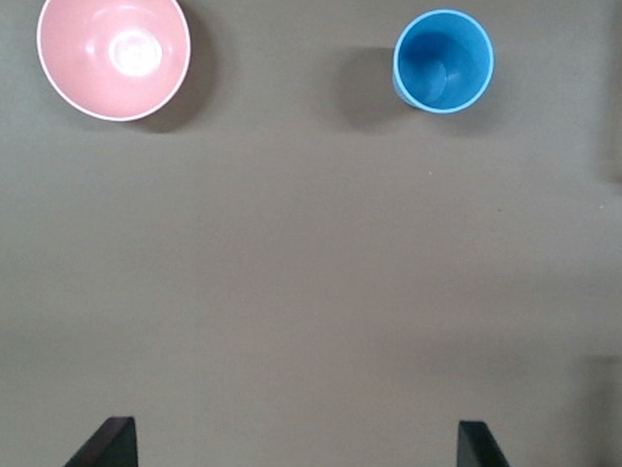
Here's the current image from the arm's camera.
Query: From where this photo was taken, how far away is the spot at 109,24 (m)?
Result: 0.529m or so.
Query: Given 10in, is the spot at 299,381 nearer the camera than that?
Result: No.
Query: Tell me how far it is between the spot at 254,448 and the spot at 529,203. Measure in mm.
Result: They're about 402mm apart.
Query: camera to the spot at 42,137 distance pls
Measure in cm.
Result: The camera is 55.8cm from the spot at 42,137.
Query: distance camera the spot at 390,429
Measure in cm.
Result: The camera is 60.3cm from the spot at 390,429.
